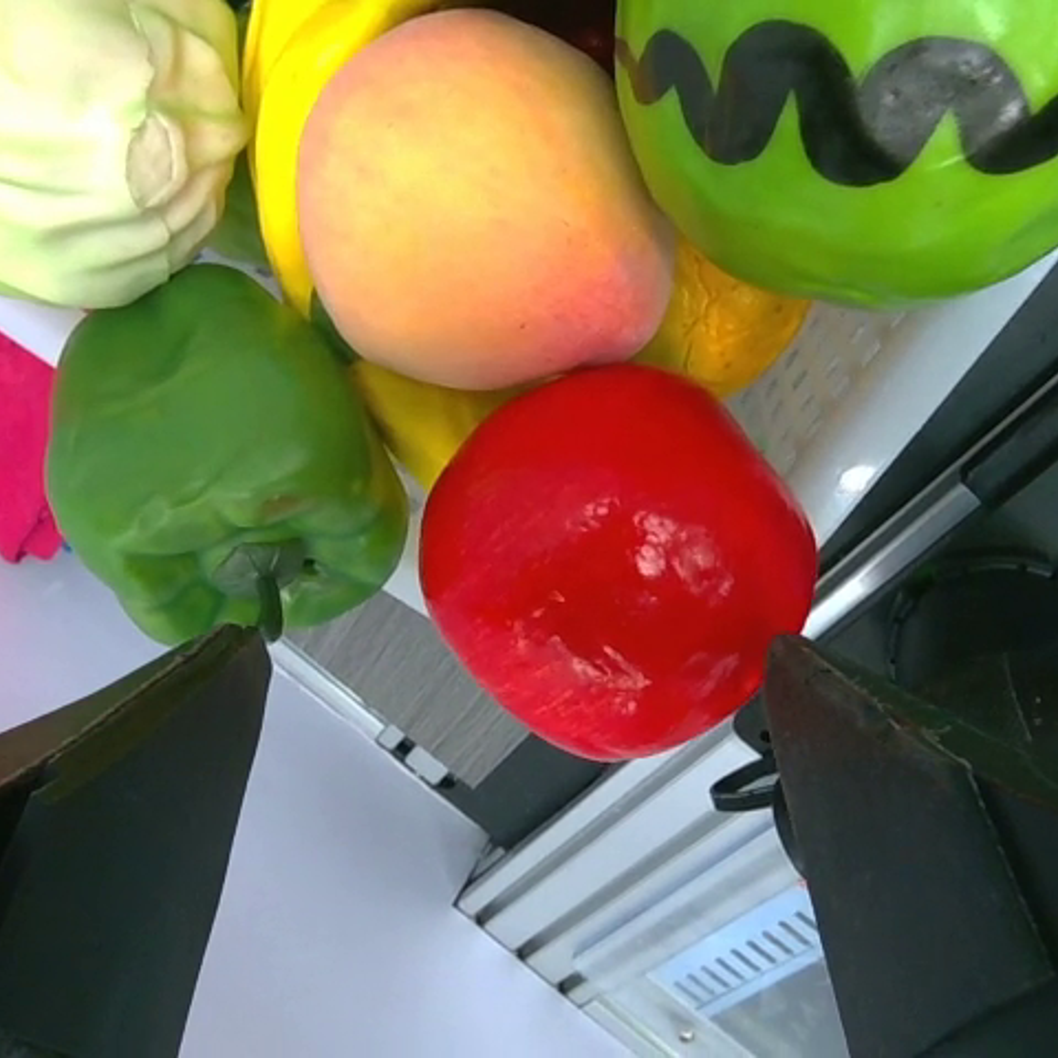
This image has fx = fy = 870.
Does the red apple @ (618, 563) have a width larger than 0.11 m?
nope
Depth of the black squiggle @ (904, 133) from the viewer? Answer in m. Roughly is fine.
0.11 m
Is the green pepper @ (210, 452) small enough across to fit a 0.17 m opening?
yep
The green pepper @ (210, 452) and the pale cabbage @ (34, 133): distance? Answer in m. Roughly is fine.
0.07 m
